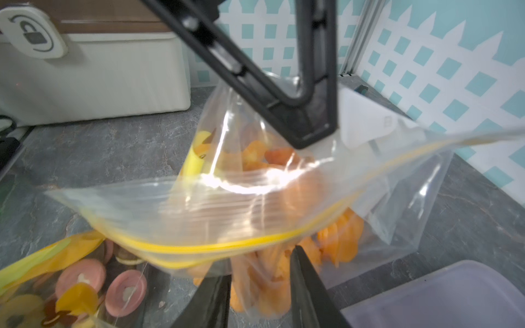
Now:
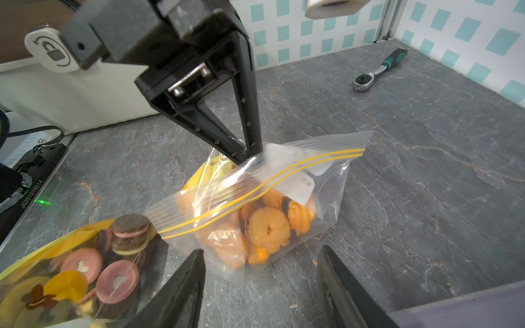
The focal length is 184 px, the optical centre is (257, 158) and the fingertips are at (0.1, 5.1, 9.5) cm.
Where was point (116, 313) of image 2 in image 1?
[124, 327]
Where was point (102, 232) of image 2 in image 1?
[106, 241]
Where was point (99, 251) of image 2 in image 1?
[102, 262]
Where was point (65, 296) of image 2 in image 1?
[81, 310]
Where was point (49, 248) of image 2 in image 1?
[48, 259]
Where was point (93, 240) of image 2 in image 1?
[97, 249]
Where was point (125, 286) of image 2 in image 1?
[135, 297]
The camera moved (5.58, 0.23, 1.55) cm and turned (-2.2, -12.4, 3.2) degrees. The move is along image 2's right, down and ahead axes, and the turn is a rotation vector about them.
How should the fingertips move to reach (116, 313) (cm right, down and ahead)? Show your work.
In image 1: (124, 327)
Lens distortion: small
With the camera's turn undone = (124, 327) rotated by (2.2, 12.4, -3.2) degrees = (188, 302)
Disparity in x = 188 - 116 = 72 px
Pixels from centre = 188 - 257 = -69 px
Depth = (focal length * move right - pixels from centre * move ahead) / disparity = (184 * 5.58 - (-69) * 1.55) / 72 = (1026.72 - (-106.95)) / 72 = 1133.67 / 72 = 15.7 cm
Right of the camera ~ -12.1 cm
Down from the camera ~ 12.4 cm
Offset = (right, down, depth) - fingertips = (-12.1, 12.4, 15.7) - (0.1, 5.1, 9.5) = (-12.2, 7.3, 6.2) cm
Would closing now pinch that exact spot? no
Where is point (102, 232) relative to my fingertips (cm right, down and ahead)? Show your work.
In image 1: (106, 241)
Lens distortion: small
With the camera's turn undone = (106, 241) rotated by (2.2, 12.4, -3.2) degrees = (169, 229)
Disparity in x = 169 - 102 = 67 px
Pixels from centre = 169 - 257 = -88 px
Depth = (focal length * move right - pixels from centre * move ahead) / disparity = (184 * 5.58 - (-88) * 1.55) / 67 = (1026.72 - (-136.4)) / 67 = 1163.12 / 67 = 17.4 cm
Right of the camera ~ -14.7 cm
Down from the camera ~ 6.6 cm
Offset = (right, down, depth) - fingertips = (-14.7, 6.6, 17.4) - (0.1, 5.1, 9.5) = (-14.8, 1.5, 7.9) cm
Would closing now pinch that exact spot? no
